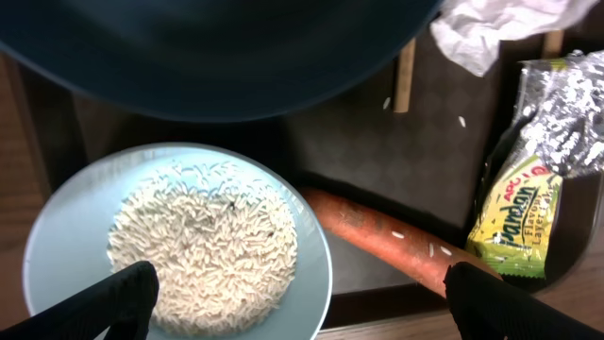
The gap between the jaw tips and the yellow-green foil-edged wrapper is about 6.0 in.
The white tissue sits 5.6 in from the gripper's fingertips.
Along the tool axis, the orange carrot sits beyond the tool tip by 2.2 in.
